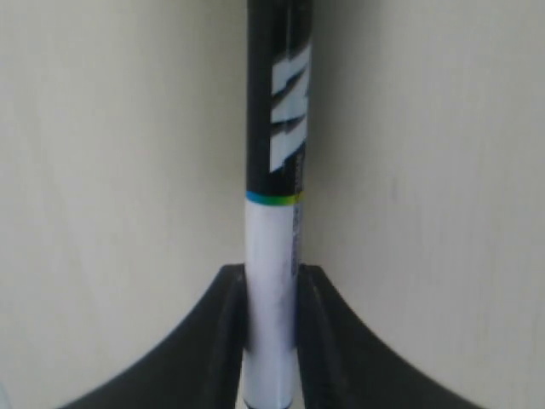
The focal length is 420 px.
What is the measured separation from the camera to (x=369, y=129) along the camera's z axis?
10.7cm

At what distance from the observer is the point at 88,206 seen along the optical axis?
0.164m

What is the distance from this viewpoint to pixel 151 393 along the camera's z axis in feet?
0.199

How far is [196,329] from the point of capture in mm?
82

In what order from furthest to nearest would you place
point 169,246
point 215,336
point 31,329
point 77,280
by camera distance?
point 31,329
point 77,280
point 169,246
point 215,336

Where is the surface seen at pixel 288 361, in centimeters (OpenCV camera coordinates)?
(0.4, 4.5, 10.8)

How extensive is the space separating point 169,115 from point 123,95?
0.060ft

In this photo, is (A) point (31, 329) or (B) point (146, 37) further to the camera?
(A) point (31, 329)

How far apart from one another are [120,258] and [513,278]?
135 millimetres

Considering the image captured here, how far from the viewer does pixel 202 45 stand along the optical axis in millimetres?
118

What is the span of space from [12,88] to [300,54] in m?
0.124

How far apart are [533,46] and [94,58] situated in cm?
12.2

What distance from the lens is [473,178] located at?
10.1 cm

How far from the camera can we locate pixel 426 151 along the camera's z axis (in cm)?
10.3

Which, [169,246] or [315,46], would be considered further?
[169,246]

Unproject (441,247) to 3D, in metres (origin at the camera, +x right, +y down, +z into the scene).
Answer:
(0.045, 0.016, 0.111)

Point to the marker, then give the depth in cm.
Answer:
(274,256), 9.9 cm

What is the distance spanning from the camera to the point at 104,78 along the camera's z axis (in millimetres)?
137
